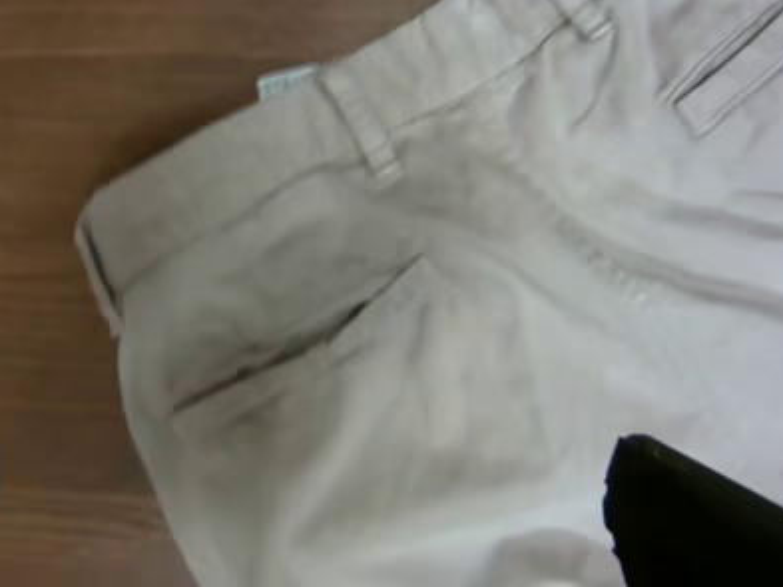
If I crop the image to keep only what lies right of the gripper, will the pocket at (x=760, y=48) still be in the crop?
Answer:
yes
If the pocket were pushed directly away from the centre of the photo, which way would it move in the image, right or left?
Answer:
right
